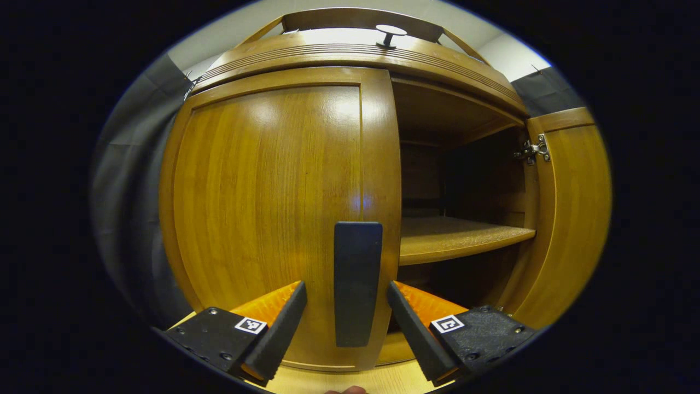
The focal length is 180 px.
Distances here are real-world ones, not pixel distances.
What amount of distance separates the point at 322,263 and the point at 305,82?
197 millimetres

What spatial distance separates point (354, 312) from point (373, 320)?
3.2cm

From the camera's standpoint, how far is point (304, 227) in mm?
140

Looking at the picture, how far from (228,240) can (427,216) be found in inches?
18.06

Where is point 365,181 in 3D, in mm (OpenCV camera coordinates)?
(13, -17, 138)

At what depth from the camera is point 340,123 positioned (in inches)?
5.47

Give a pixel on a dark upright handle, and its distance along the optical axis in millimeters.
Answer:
(357,282), 119 millimeters

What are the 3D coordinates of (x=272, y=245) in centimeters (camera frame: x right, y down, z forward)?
(-6.8, 4.5, 14.0)

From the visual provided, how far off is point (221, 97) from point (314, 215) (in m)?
0.197

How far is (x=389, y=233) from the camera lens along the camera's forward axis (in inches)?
5.31

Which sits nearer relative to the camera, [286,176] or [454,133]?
[286,176]

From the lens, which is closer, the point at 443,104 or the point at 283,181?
the point at 283,181

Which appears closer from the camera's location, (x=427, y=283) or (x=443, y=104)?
(x=443, y=104)

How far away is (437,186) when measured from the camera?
18.48 inches

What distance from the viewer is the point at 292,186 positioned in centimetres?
13.8

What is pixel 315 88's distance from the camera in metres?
0.137

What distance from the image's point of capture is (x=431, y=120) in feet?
0.895

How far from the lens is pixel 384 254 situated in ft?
0.434
